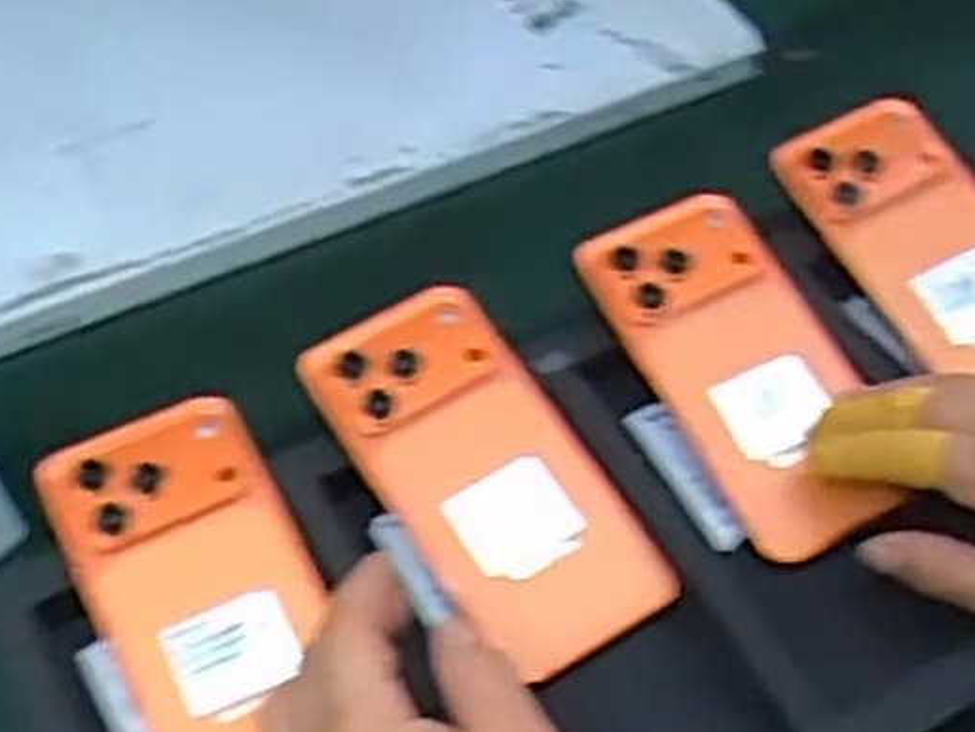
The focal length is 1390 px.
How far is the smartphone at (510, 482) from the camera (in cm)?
54.9
